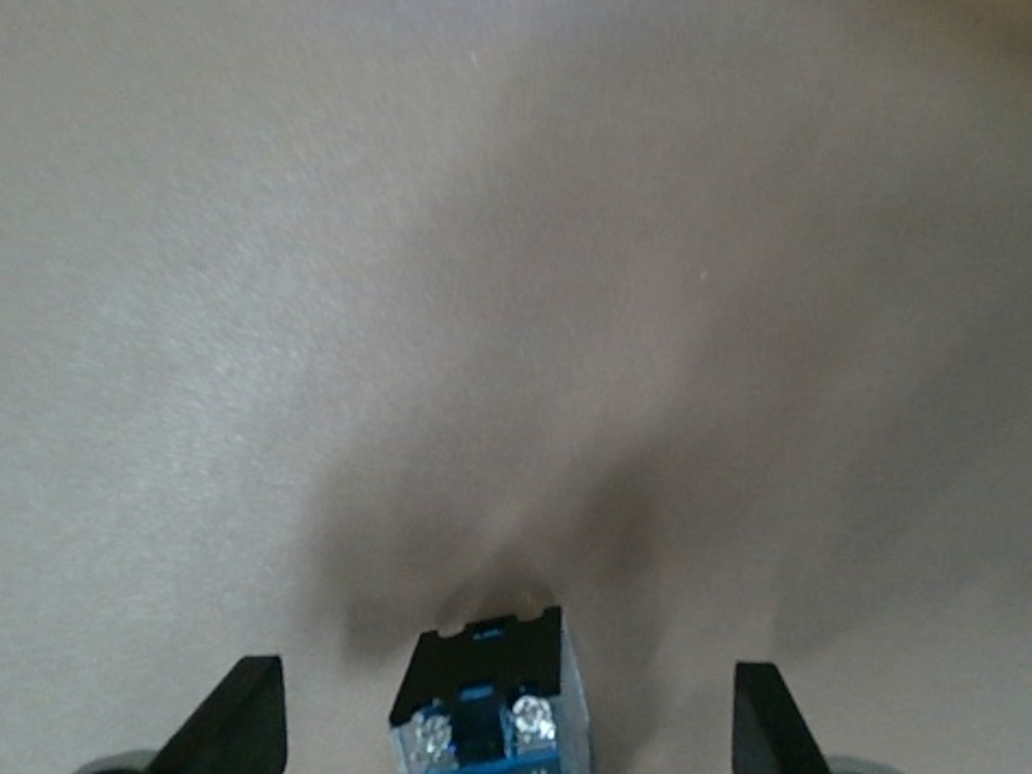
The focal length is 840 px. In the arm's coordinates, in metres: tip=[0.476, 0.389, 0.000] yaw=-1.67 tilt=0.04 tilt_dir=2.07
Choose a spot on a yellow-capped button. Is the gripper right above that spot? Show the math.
Yellow-capped button: pixel (492, 762)
Going straight down, the gripper lands at: (517, 690)
Error right in the image ≈ -0.002 m
Error up in the image ≈ 0.000 m
Image right, in the arm's axes = (cos(yaw), sin(yaw)) = (cos(-1.67), sin(-1.67)) = (-0.099, -0.995)
Image up, in the arm's axes = (-sin(yaw), cos(yaw)) = (0.995, -0.099)
Move = error right × image right + error up × image up = -0.002 × (-0.099, -0.995) + 0.000 × (0.995, -0.099) = (0.000, 0.002) m
New position = tip + move = (0.476, 0.389) + (0.000, 0.002) = (0.476, 0.391) m
Length of the move = √(0.000² + 0.002²) = 0.002 m
Lined up (within 0.02 m)? 0.002 < 0.02, so yes
